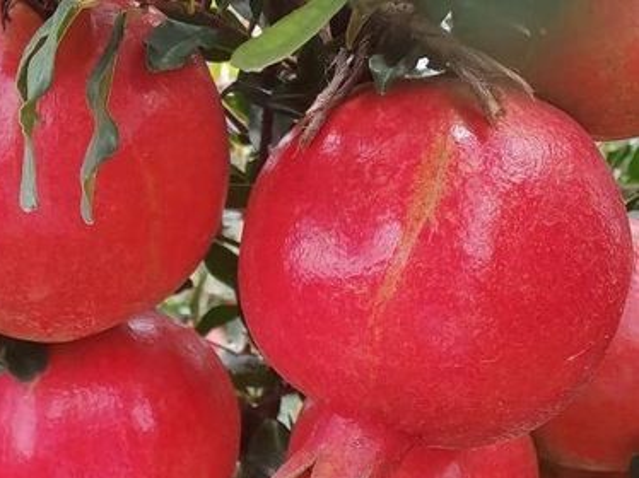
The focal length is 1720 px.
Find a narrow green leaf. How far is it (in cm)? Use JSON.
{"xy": [101, 116], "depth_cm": 38.3}
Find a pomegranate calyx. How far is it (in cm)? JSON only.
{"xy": [342, 470], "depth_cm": 41.8}
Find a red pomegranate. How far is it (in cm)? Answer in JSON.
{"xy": [429, 275], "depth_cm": 38.7}
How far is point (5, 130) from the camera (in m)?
0.408
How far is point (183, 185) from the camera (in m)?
0.424
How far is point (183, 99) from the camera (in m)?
0.423
